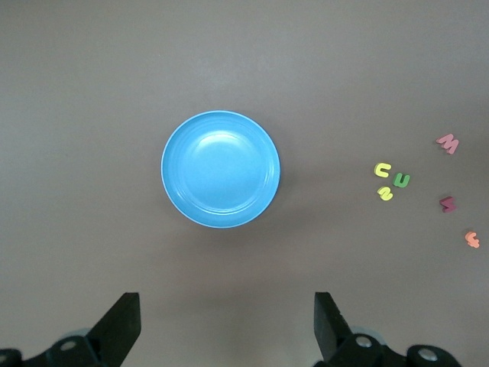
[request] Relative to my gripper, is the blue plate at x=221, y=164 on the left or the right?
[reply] left
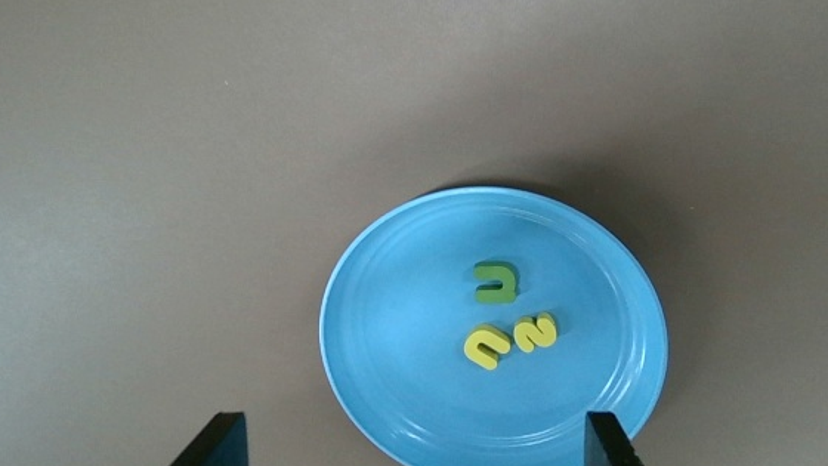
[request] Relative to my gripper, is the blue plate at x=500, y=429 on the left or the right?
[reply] right
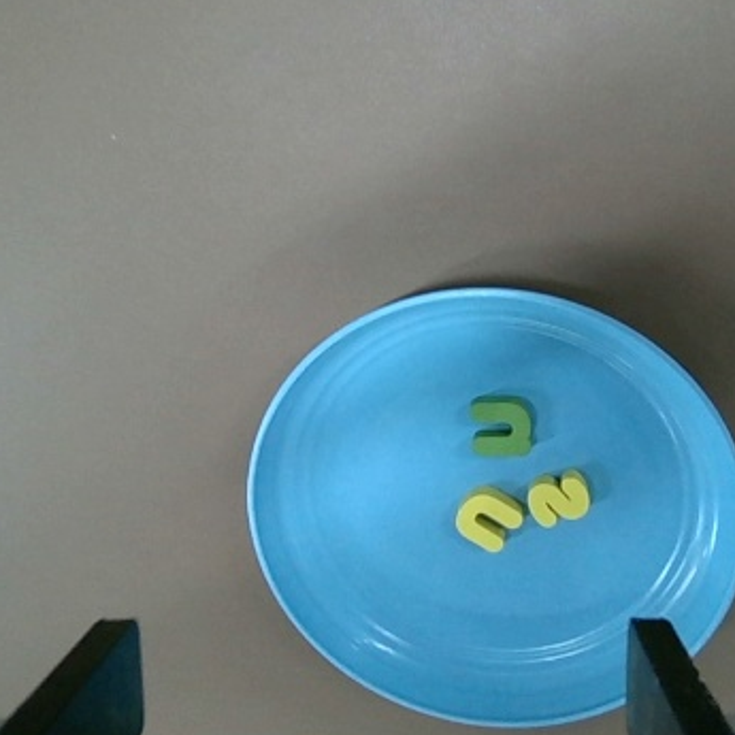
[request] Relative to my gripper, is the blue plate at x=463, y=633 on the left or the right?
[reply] right
